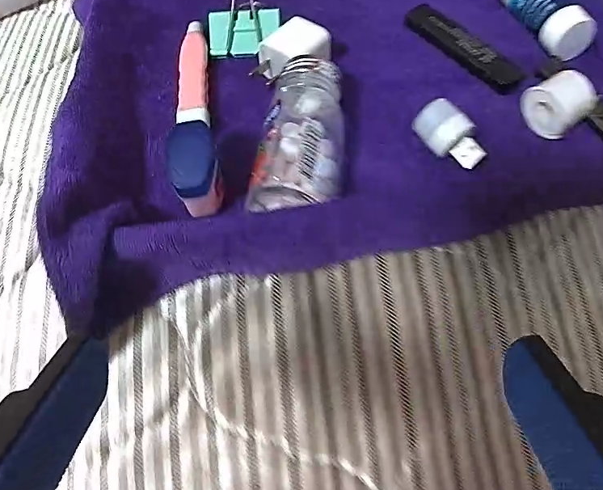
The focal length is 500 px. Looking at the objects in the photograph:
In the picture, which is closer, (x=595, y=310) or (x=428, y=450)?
(x=428, y=450)

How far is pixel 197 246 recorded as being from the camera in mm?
197

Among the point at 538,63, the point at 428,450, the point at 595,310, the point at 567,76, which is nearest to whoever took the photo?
the point at 428,450

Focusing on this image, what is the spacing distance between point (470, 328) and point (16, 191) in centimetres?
24.7

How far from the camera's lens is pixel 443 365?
202 millimetres

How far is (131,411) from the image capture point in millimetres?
196

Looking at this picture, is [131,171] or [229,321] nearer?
[229,321]

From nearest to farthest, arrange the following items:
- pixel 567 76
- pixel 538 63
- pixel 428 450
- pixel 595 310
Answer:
1. pixel 428 450
2. pixel 595 310
3. pixel 567 76
4. pixel 538 63

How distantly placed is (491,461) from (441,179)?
13.4 cm

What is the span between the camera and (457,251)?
224 millimetres

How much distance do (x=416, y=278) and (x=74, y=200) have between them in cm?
15.2

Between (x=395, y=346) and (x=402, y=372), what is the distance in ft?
0.038

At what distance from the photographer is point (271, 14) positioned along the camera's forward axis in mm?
262

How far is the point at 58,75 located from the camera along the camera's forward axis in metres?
0.284

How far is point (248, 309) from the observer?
0.216m

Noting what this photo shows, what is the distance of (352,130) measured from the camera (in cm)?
25.0

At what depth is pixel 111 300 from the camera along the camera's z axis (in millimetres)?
196

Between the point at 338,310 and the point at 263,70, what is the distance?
5.34 inches

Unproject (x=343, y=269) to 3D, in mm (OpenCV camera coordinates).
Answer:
(19, 11, 223)

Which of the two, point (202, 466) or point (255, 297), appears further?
point (255, 297)

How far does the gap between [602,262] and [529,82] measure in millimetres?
117

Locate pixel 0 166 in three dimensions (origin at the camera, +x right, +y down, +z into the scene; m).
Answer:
(-0.180, -0.043, 0.255)

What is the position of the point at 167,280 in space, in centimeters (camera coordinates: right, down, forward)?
(-5.8, 1.6, 21.2)
